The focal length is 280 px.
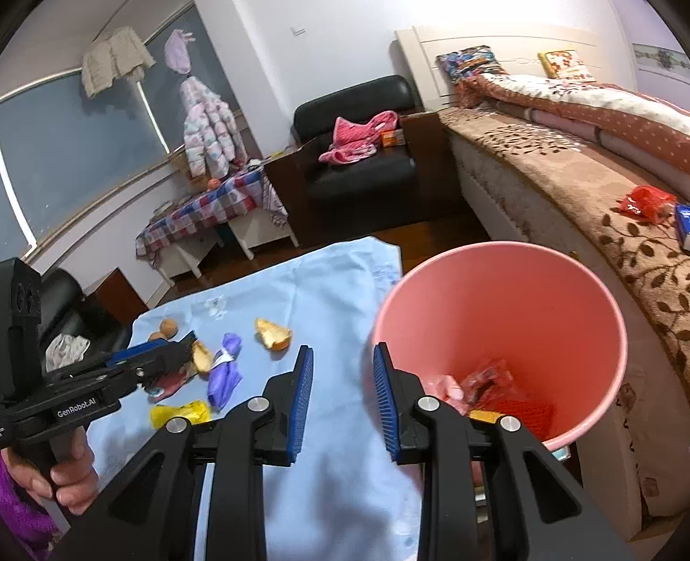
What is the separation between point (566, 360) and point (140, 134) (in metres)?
2.902

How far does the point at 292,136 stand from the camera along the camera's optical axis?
1.760m

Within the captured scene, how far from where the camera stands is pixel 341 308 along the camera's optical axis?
323 mm

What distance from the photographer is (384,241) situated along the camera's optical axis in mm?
1356

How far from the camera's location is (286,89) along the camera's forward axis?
63.11 inches

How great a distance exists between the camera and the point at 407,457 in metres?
0.065

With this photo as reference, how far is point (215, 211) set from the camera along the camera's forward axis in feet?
4.896

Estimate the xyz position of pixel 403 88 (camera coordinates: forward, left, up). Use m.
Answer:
(1.404, -0.373, 1.205)

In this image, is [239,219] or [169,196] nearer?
[239,219]

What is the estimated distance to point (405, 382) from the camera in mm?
93

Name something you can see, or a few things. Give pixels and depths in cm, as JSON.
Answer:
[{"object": "pink bin", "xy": [498, 272], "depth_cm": 27.3}]

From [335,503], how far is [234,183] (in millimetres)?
1562

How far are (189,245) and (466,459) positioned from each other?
2173 mm

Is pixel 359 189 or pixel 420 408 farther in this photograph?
pixel 359 189

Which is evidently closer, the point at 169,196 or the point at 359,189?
the point at 359,189

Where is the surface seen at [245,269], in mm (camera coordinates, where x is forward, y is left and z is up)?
(1693, 638, 69)

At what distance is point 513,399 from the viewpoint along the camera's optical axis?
0.306m

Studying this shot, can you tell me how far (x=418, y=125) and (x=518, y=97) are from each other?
0.487 m
